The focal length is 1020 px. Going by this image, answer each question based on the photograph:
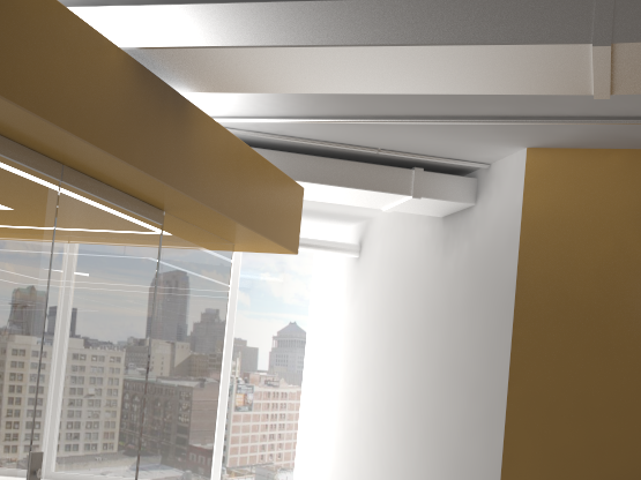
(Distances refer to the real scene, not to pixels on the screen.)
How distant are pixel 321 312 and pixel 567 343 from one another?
767 centimetres

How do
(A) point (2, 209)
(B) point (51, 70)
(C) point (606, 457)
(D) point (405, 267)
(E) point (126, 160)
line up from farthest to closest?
(D) point (405, 267), (C) point (606, 457), (E) point (126, 160), (A) point (2, 209), (B) point (51, 70)

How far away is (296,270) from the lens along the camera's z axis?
59.1 feet

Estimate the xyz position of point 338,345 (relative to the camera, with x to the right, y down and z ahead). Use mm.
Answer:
(287, 1655, 16037)

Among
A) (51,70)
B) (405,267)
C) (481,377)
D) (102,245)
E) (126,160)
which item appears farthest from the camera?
(405,267)

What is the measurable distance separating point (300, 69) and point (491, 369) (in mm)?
4718

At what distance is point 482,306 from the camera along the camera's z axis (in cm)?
1095

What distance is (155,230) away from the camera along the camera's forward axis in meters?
8.40

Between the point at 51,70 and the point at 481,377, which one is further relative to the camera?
the point at 481,377

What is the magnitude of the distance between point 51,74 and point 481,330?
6.32 m

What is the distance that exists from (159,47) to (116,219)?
5.08ft

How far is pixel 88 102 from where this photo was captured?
6.20 metres

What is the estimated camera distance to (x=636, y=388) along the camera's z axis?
32.1 ft

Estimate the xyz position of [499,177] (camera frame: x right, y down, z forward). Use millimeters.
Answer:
(1856, -647, 10973)

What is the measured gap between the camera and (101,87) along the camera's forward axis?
636cm

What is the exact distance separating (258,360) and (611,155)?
349 inches

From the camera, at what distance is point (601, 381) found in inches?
389

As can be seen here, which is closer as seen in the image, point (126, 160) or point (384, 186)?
point (126, 160)

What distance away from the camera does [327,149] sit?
439 inches

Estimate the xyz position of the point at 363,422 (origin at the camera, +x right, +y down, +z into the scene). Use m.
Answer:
(0.60, 2.57, 14.35)

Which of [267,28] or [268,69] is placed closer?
[267,28]

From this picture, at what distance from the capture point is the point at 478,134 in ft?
33.0

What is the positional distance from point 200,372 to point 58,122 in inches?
161
